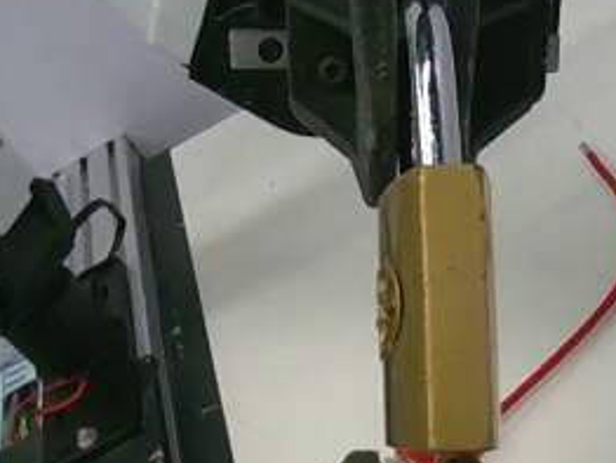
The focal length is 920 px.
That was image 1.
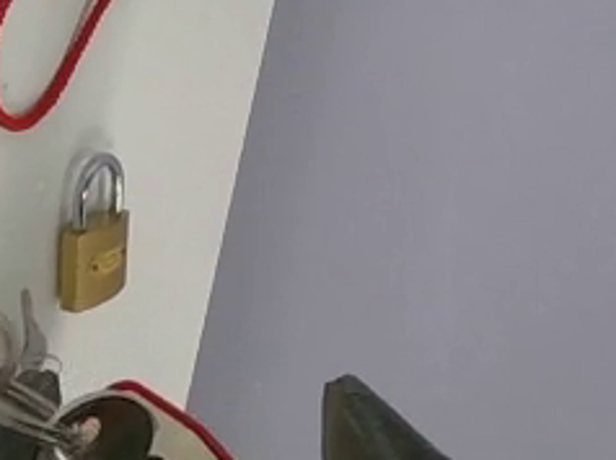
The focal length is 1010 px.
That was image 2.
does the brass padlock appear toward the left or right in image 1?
right
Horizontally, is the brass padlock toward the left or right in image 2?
left
